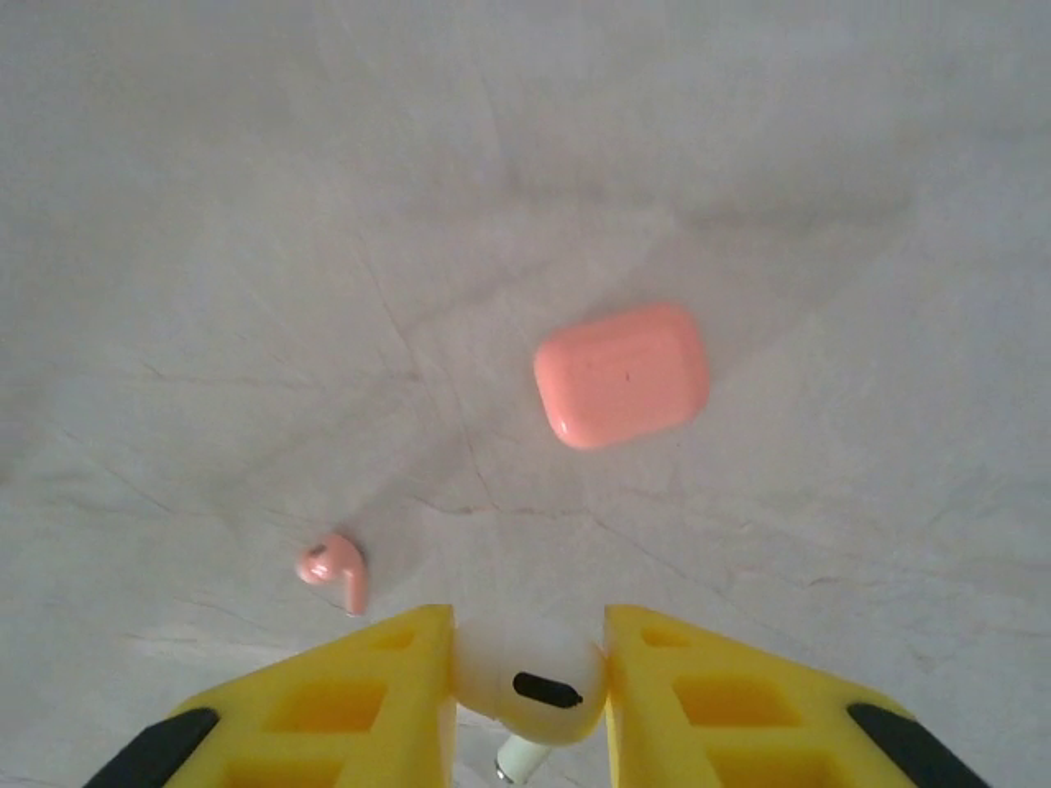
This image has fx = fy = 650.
Determine whether the salmon-pink charging case is narrower than 3 cm.
A. Yes B. No
-> B
Between the salmon-pink charging case at (621, 376) and the pink earbud at (330, 558), what's the distance?
A. 12 cm B. 7 cm
-> A
